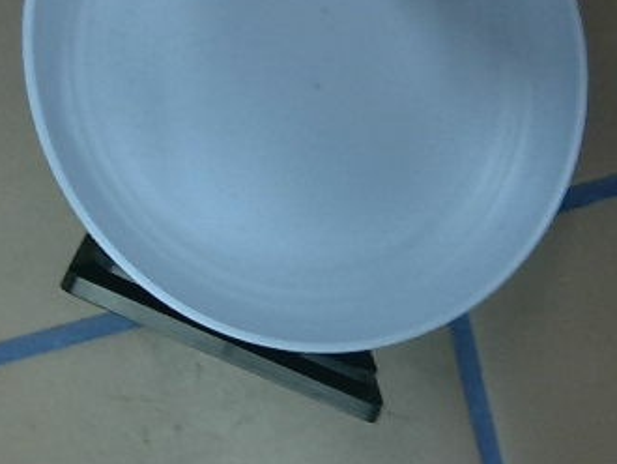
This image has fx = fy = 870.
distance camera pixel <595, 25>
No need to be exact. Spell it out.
thirty-five centimetres
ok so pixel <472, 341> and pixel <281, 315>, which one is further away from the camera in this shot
pixel <472, 341>
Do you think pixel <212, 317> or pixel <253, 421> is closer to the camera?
pixel <212, 317>
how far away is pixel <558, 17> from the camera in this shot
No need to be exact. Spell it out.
thirty-one centimetres
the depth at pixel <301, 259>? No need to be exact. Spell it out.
thirty-three centimetres
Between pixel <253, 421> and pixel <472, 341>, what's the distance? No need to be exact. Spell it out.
ten centimetres
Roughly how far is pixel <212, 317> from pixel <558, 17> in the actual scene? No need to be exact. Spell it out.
sixteen centimetres
